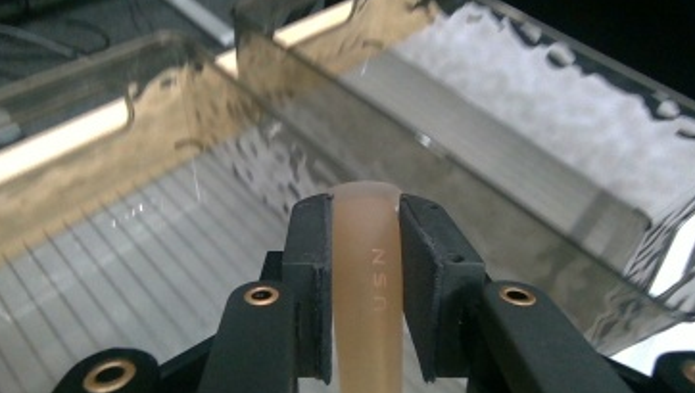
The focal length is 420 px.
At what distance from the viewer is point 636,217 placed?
28.7 cm

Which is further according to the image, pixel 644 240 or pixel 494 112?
pixel 494 112

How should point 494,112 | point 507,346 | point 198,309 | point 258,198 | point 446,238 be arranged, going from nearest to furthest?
point 507,346, point 446,238, point 198,309, point 258,198, point 494,112

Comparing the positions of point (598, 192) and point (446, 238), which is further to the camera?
point (598, 192)

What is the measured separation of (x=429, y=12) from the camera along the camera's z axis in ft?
1.05

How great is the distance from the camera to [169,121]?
240 mm

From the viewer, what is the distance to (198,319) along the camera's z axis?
19.9cm

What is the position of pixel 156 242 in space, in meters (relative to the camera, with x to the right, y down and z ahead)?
(-0.103, 0.025, 0.219)

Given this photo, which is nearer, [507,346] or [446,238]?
[507,346]

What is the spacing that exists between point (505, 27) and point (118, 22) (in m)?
1.55

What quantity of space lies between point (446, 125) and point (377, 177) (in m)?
0.12

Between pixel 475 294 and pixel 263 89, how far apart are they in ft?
0.68

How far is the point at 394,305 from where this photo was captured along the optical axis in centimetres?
8.6

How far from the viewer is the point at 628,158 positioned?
0.28m

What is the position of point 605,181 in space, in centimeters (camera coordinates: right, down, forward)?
(17.9, -1.1, 29.7)

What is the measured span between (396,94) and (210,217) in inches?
6.90

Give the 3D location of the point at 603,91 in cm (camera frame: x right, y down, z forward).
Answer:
(16.0, -6.6, 26.9)

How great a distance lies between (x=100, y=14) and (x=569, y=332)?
70.01 inches

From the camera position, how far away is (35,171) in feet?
0.66

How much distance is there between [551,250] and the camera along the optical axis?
171 millimetres

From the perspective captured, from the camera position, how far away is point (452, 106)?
33.0cm

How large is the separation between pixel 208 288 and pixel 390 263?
148 mm

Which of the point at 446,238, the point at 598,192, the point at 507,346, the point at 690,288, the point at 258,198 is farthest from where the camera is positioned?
the point at 598,192
